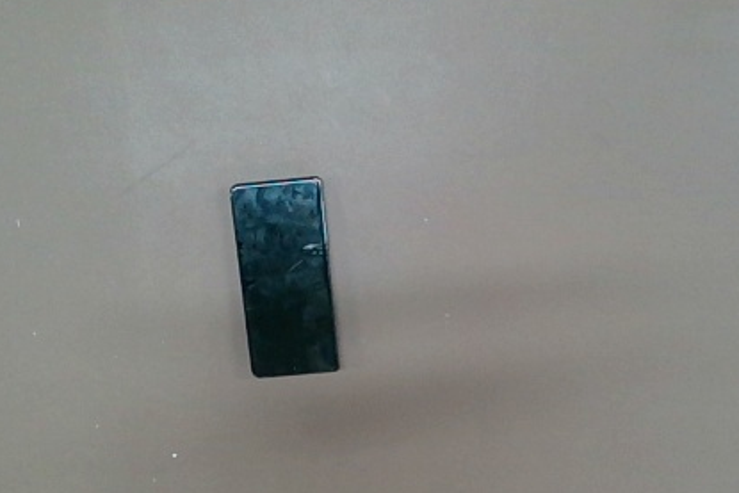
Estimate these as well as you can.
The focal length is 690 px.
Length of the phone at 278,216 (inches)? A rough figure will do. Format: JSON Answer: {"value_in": 6}
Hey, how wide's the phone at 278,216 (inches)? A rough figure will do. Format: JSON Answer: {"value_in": 3}
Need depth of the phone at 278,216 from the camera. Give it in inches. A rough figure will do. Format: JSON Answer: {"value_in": 21}
